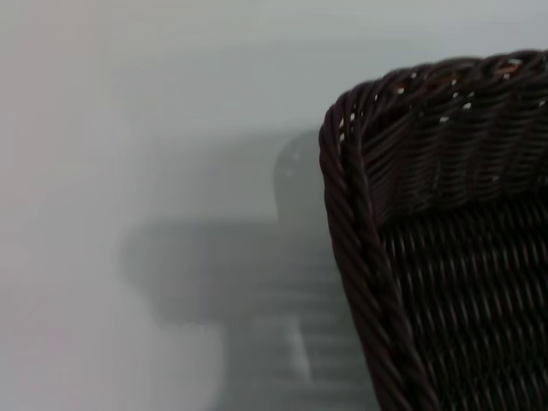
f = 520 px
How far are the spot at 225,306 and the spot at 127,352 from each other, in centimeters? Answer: 5.1
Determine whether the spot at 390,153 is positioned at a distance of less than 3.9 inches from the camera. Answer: no
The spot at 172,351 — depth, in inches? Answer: 9.9
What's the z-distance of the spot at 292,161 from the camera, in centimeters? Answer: 30.7
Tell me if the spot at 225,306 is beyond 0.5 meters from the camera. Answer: no
